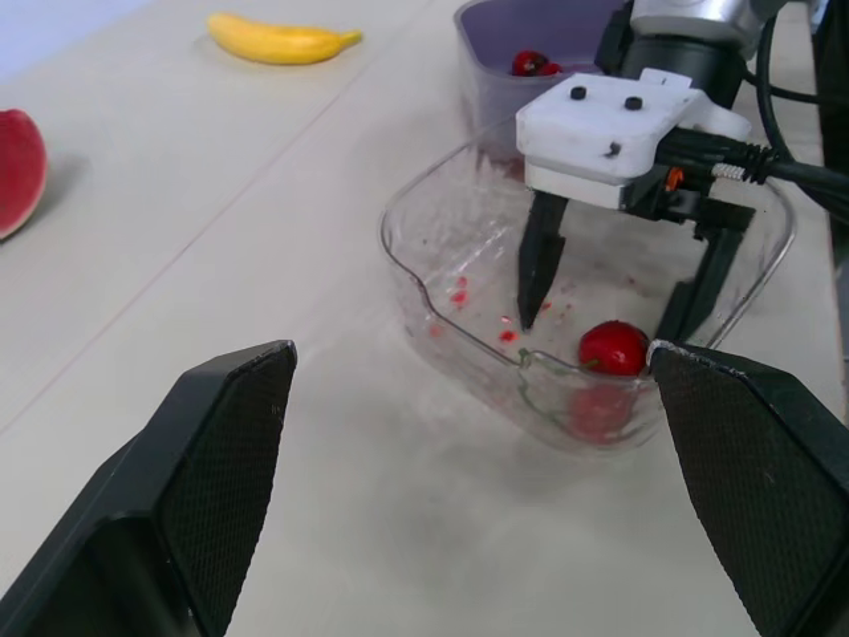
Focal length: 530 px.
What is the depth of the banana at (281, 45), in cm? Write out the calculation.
Actual size ≈ 3.8 cm
Endpoints: (279, 63), (285, 25)
Size in pixels = √((285 − 279)² + (63 − 25)²) = 38 px
Distance = focal length × actual size ÷ size in pixels = 530 × 3.8 ÷ 38 = 53.0 cm
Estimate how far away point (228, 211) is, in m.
0.38
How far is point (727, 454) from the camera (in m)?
0.08
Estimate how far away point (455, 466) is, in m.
0.24
